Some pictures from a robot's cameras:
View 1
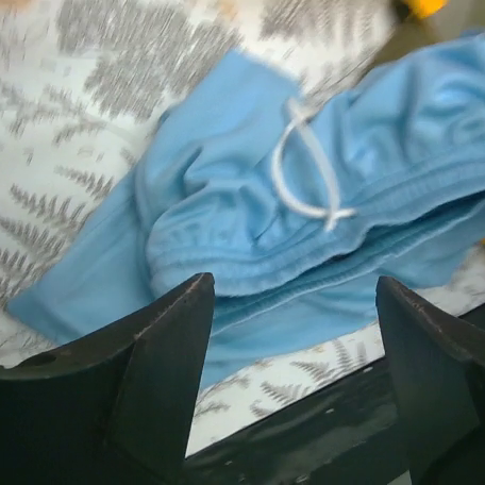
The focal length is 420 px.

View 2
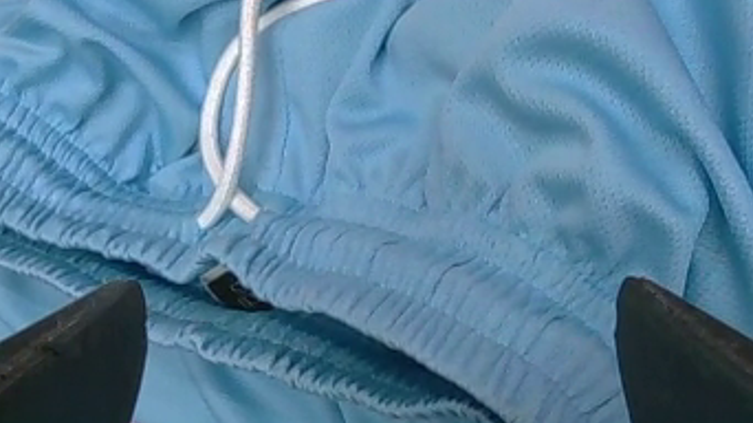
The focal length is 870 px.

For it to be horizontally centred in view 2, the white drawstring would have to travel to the right.
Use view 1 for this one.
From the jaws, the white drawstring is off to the right as seen in the photo.
